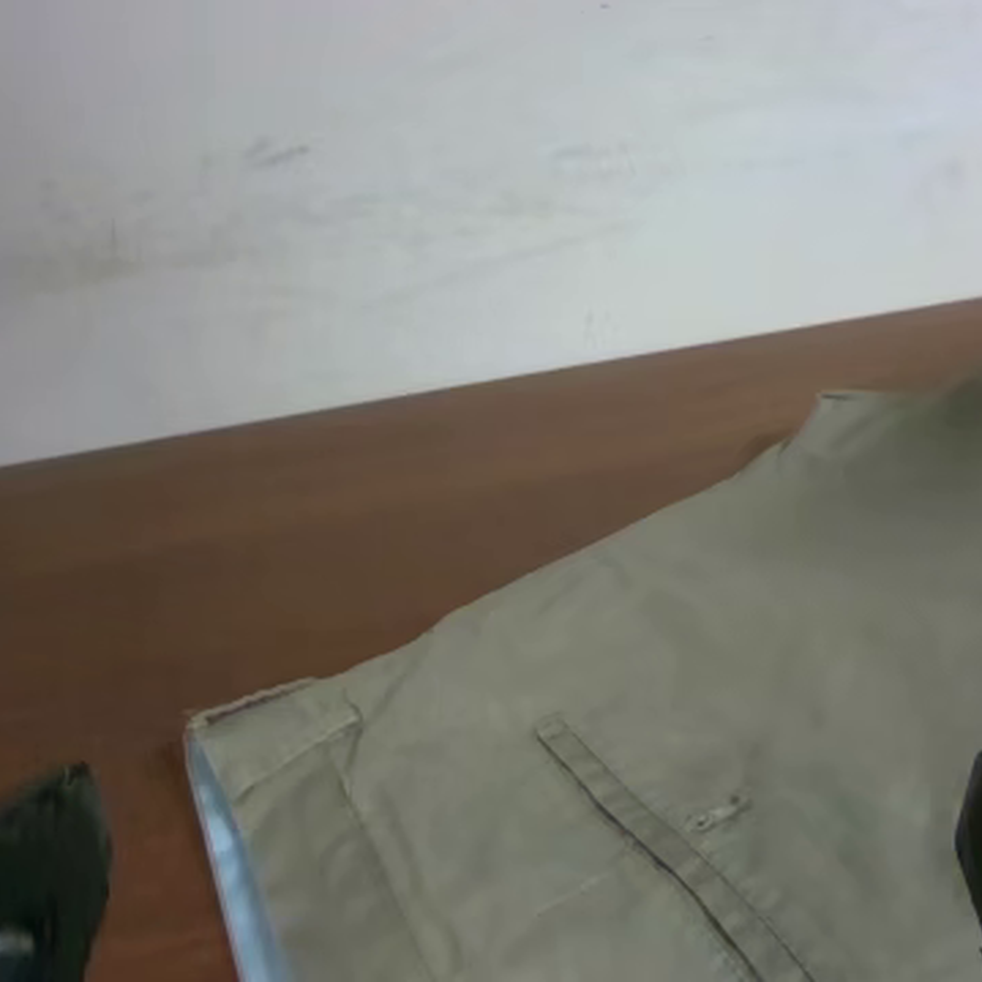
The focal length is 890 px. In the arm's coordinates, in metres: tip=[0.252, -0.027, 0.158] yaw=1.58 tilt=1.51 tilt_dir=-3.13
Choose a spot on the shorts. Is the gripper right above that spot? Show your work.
Shorts: pixel (896, 680)
Spot straight below the gripper: below the picture
Offset right in the picture ≈ 0.120 m
Offset up in the picture ≈ 0.194 m
Picture right, in the arm's axes = (cos(yaw), sin(yaw)) = (cos(1.58), sin(1.58)) = (-0.009, 1.000)
Picture up, in the arm's axes = (-sin(yaw), cos(yaw)) = (-1.000, -0.009)
Move = offset right × picture right + offset up × picture up = 0.120 × (-0.009, 1.000) + 0.194 × (-1.000, -0.009) = (-0.195, 0.118) m
Goal = tip + move = (0.252, -0.027) + (-0.195, 0.118) = (0.057, 0.091) m
Length of the move = √((-0.195)² + 0.118²) = 0.228 m
Lined up (within 0.02 m)? 0.228 ≥ 0.02, so no
